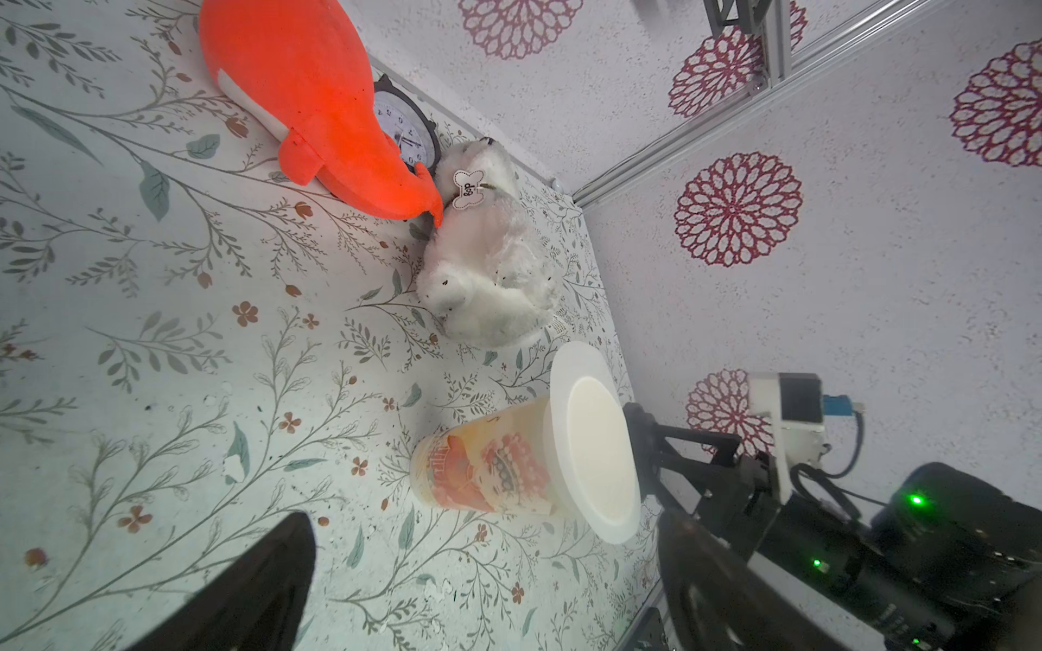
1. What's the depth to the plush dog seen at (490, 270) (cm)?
32.5 centimeters
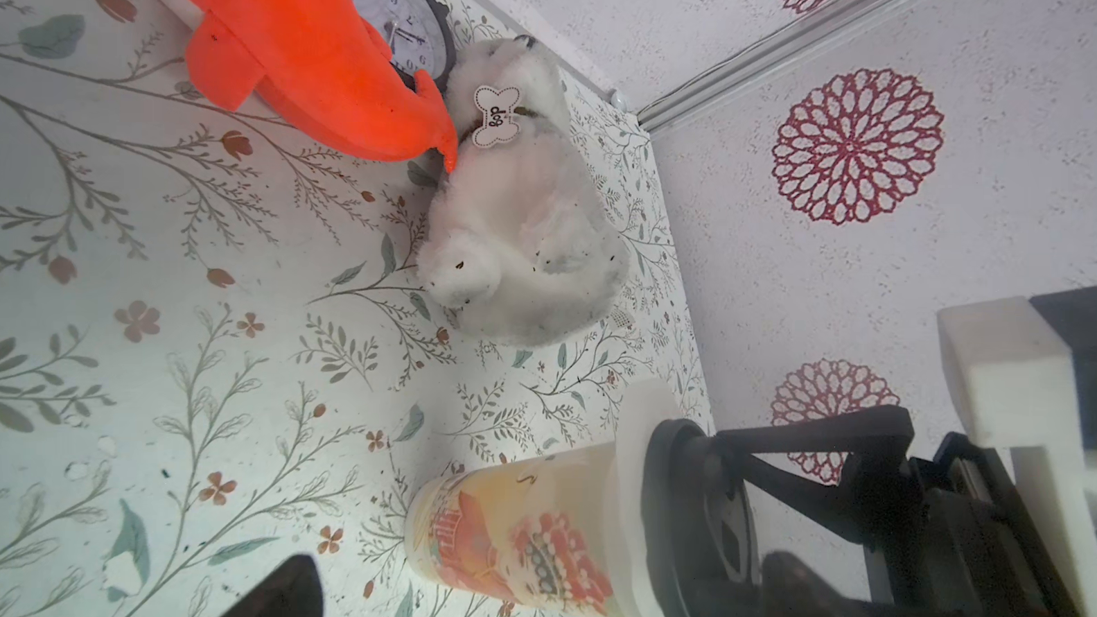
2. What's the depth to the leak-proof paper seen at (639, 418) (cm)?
20.8 centimeters
